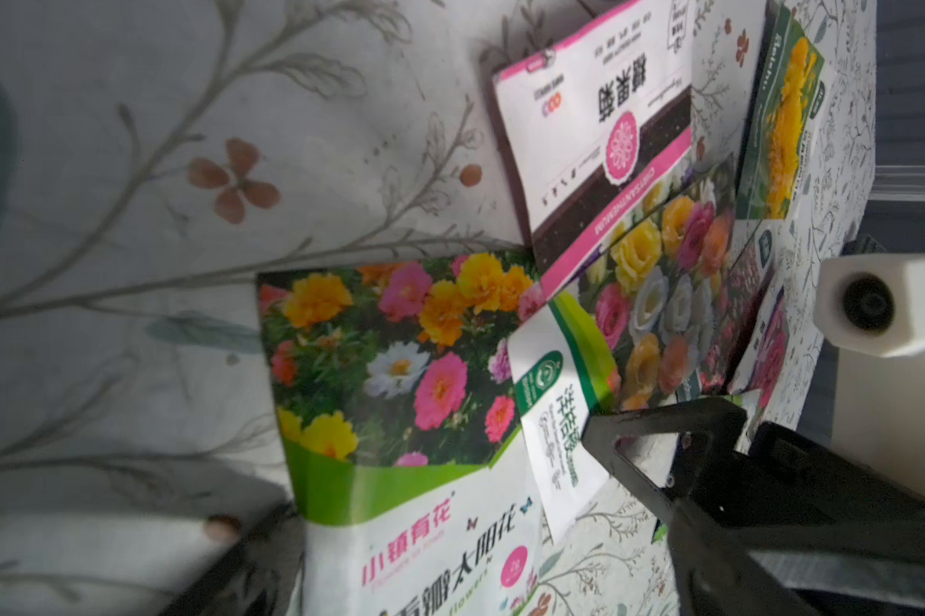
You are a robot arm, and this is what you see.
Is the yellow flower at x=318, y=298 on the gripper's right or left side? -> Left.
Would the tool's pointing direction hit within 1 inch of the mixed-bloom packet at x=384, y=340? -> No.
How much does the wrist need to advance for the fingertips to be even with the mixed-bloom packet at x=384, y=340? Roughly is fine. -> Around 1 inch.
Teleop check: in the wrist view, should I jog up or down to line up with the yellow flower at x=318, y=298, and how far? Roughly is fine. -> Up 2 inches.
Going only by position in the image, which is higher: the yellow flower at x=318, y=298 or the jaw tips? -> In the image, the yellow flower at x=318, y=298 appears higher than the jaw tips.
